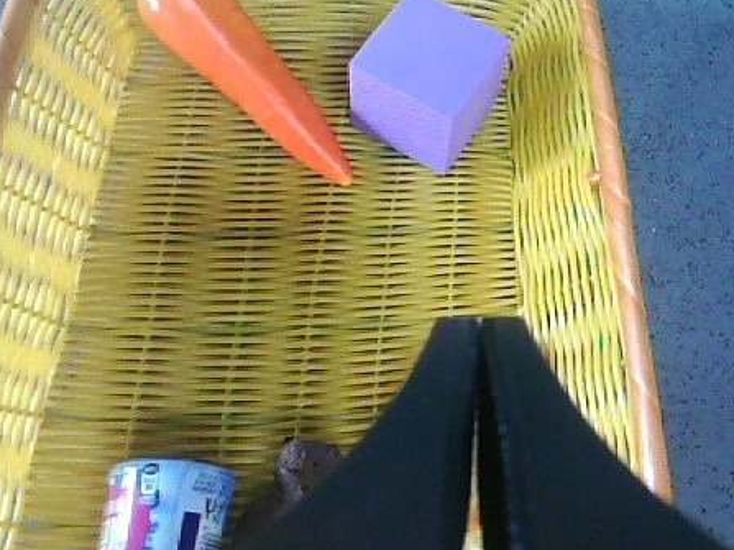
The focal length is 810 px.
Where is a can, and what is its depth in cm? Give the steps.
Position in the image: (165, 527)
Endpoints: (105, 519), (220, 538)
Apparent span = √((220 - 105)² + (538 - 519)²) = 117 px
Actual span ≈ 4.2 cm
Depth = focal length × actual span / apparent span = 810 × 4.2 / 117 = 29.1 cm
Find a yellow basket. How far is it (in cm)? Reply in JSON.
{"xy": [58, 281], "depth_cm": 36.9}
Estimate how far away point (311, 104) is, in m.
0.42
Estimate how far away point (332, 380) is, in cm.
37.7
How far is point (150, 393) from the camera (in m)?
0.36
